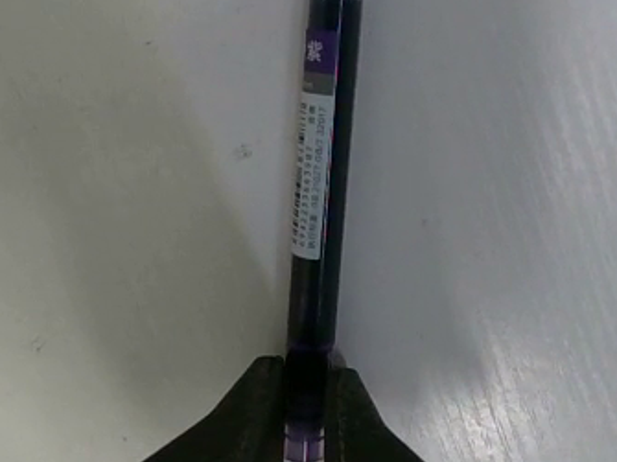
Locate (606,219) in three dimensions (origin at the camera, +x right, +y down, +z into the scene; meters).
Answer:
(0.056, -0.002, 0.135)

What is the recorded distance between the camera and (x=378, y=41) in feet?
0.429

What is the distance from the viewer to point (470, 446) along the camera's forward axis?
0.150 meters

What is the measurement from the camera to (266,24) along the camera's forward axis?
0.132 m

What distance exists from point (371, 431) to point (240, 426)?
1.9 cm

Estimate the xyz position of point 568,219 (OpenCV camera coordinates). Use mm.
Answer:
(49, -2, 135)

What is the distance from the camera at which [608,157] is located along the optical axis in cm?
13.2

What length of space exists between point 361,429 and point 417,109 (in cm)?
6.0

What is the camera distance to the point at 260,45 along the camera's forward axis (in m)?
0.133

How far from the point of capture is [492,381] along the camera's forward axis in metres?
0.145

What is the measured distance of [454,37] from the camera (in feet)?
0.424

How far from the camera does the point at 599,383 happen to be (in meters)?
0.143

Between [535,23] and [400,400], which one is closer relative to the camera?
[535,23]

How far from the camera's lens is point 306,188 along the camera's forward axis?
0.433 ft

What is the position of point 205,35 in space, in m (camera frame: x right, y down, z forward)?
(-0.018, -0.035, 0.134)

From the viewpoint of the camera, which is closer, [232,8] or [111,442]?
[232,8]

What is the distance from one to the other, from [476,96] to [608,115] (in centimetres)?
2.4

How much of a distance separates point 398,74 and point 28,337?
0.093m

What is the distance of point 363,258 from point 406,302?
0.041 ft

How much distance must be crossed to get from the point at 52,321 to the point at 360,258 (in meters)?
0.066
